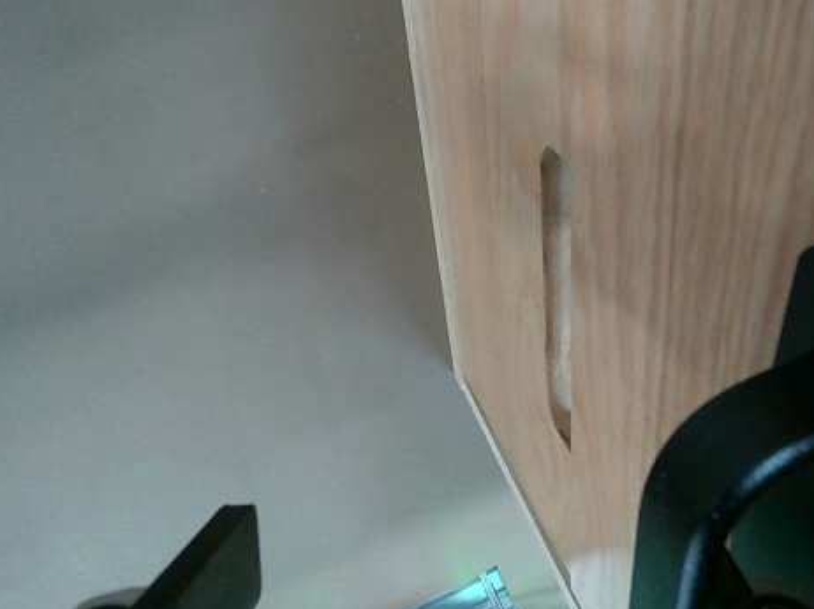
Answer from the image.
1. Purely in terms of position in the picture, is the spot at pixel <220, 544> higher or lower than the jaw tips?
Lower
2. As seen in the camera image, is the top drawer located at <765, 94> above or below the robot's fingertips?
Above
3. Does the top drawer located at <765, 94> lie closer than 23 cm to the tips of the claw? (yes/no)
Yes
